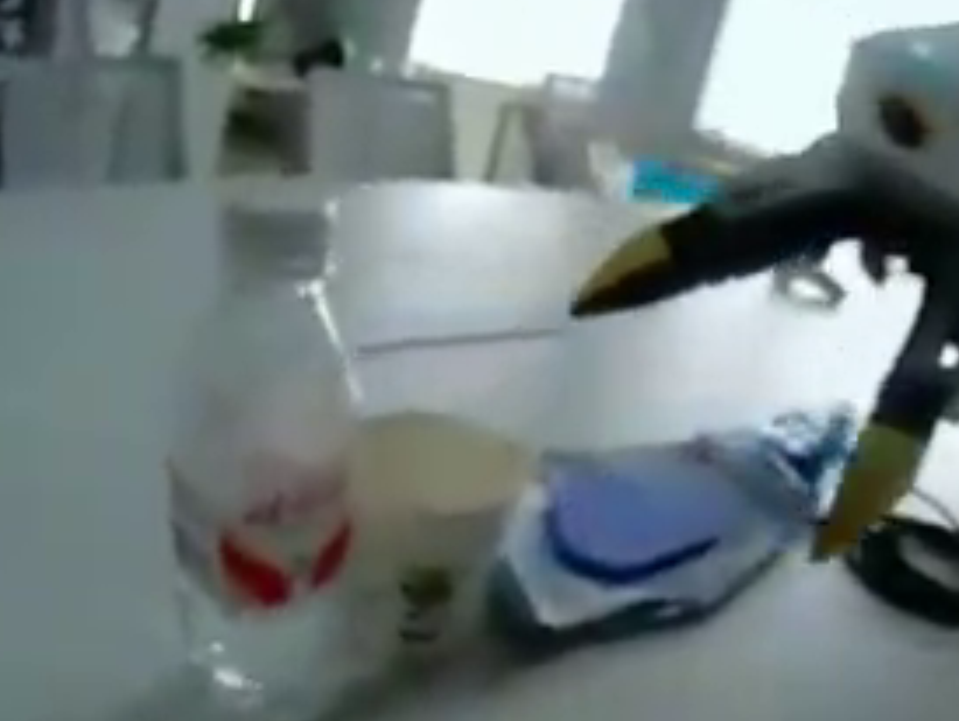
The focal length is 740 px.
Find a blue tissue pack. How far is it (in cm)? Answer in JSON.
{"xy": [635, 537], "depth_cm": 38.4}
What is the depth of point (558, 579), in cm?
33.9
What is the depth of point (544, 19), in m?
3.316
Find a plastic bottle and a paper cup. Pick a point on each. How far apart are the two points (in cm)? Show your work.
Plastic bottle: pixel (267, 404), depth ≈ 18.3 cm
Paper cup: pixel (439, 481), depth ≈ 26.4 cm
Offset in the image plane ≈ 3.9 cm
Depth offset = 26.4 − 18.3 = 8.1 cm
Distance = √(offset in the image plane² + depth offset²) = √(3.9² + 8.1²) = 9.0 cm
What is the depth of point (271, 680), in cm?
22.4
